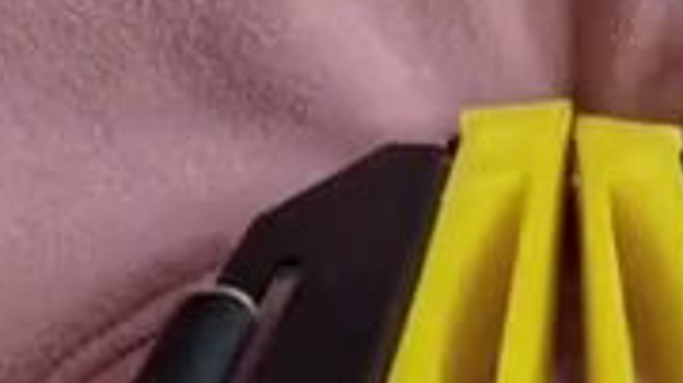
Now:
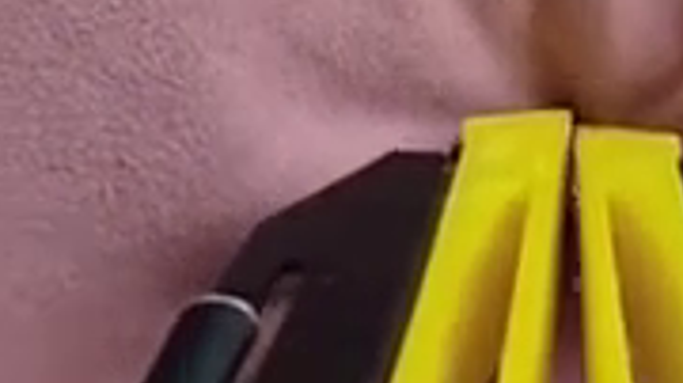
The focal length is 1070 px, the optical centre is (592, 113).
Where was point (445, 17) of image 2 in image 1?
out of view
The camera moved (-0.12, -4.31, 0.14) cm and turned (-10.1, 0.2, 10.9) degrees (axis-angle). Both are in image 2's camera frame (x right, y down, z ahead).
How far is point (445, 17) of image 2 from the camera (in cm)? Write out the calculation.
Match in image 1: out of view, so can't triangulate
Depth by eye ≈ 17.2 cm
